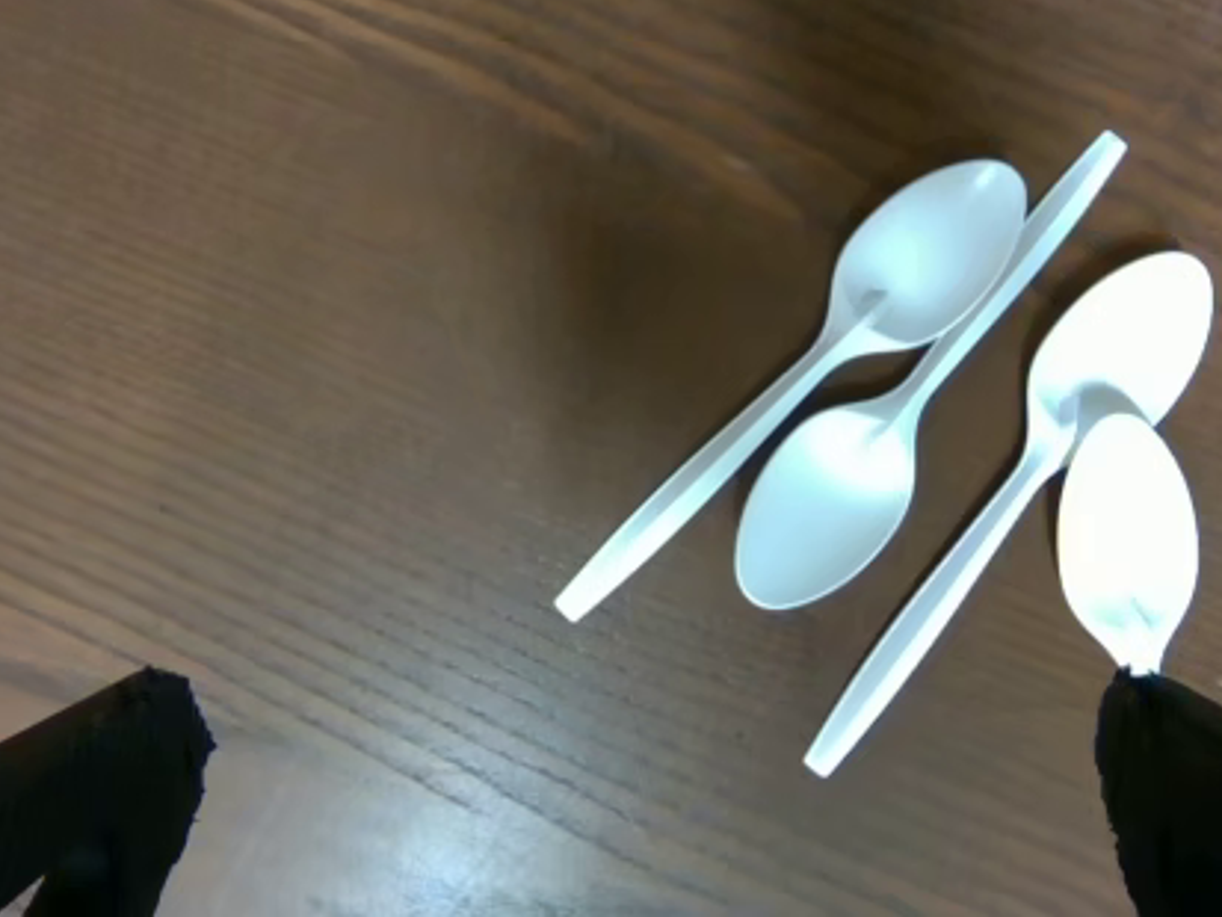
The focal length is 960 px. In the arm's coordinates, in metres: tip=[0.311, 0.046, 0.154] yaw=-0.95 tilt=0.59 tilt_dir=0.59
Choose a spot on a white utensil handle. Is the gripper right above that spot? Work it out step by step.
White utensil handle: at (924, 616)
Where the gripper would land: (618, 594)
Gap right in the image ≈ 0.082 m
Gap up in the image ≈ -0.004 m
Image right, in the arm's axes = (cos(yaw), sin(yaw)) = (cos(-0.95), sin(-0.95)) = (0.582, -0.813)
Image up, in the arm's axes = (-sin(yaw), cos(yaw)) = (0.813, 0.582)
Move = gap right × image right + gap up × image up = 0.082 × (0.582, -0.813) + (-0.004) × (0.813, 0.582) = (0.044, -0.069) m
New position = tip + move = (0.311, 0.046) + (0.044, -0.069) = (0.355, -0.023) m
Length of the move = √(0.044² + (-0.069)²) = 0.082 m
Lined up (within 0.02 m)? 0.082 ≥ 0.02, so no
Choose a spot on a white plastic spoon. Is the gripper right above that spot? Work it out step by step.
White plastic spoon: at (1128, 522)
Where the gripper would land: (618, 594)
Gap right in the image ≈ 0.134 m
Gap up in the image ≈ 0.021 m
Image right, in the arm's axes = (cos(yaw), sin(yaw)) = (cos(-0.95), sin(-0.95)) = (0.582, -0.813)
Image up, in the arm's axes = (-sin(yaw), cos(yaw)) = (0.813, 0.582)
Move = gap right × image right + gap up × image up = 0.134 × (0.582, -0.813) + 0.021 × (0.813, 0.582) = (0.095, -0.097) m
New position = tip + move = (0.311, 0.046) + (0.095, -0.097) = (0.406, -0.051) m
Length of the move = √(0.095² + (-0.097)²) = 0.136 m
Lined up (within 0.02 m)? 0.136 ≥ 0.02, so no
